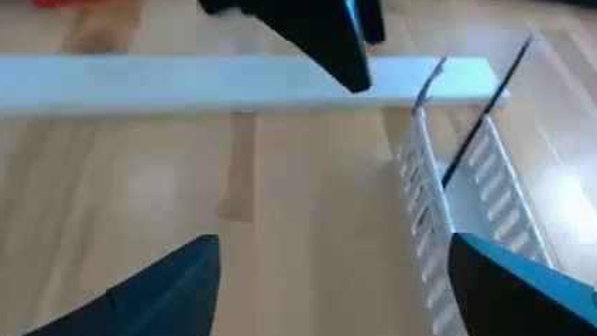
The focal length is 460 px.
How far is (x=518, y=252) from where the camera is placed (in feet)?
0.835

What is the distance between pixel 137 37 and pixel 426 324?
277mm

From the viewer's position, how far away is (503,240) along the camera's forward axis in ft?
0.877

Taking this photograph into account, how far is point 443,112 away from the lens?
0.345m

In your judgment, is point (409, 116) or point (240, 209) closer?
point (240, 209)

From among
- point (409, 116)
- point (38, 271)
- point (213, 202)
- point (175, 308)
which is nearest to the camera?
point (175, 308)

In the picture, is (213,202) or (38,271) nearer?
(38,271)

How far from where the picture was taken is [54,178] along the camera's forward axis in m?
0.252

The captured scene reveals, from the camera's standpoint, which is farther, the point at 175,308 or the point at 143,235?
the point at 143,235

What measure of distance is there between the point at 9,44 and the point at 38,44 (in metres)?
0.018

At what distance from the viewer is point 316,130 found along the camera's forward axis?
310 millimetres

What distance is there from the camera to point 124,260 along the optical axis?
8.90 inches

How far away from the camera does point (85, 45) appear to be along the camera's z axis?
0.326 metres

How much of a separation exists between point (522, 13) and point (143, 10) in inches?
14.48

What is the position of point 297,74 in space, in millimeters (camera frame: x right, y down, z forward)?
(-1, -69, 342)

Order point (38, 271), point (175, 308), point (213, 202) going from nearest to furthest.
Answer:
point (175, 308), point (38, 271), point (213, 202)

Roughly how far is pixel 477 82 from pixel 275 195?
0.211m

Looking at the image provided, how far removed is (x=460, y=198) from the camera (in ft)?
0.951

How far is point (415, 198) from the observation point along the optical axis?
270 millimetres

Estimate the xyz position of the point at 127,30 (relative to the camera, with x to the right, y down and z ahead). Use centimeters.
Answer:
(-12.7, -10.2, 34.6)

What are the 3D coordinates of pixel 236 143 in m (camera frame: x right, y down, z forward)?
(-0.039, -0.015, 0.290)

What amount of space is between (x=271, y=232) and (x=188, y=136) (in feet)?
0.279
